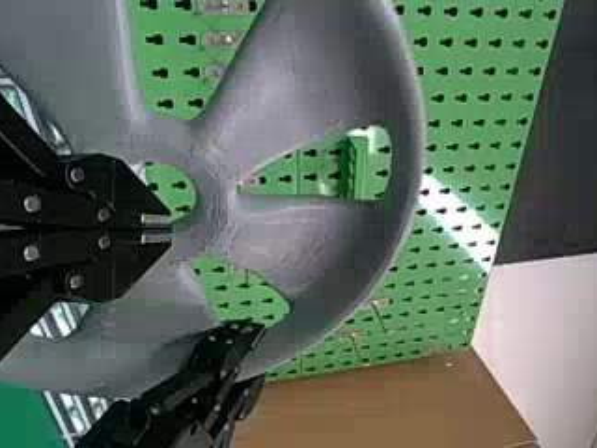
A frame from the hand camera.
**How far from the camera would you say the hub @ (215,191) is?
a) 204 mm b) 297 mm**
a

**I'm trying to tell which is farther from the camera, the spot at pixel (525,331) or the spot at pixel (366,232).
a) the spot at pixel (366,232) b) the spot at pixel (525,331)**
b

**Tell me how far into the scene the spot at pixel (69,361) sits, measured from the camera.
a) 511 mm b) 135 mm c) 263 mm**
c

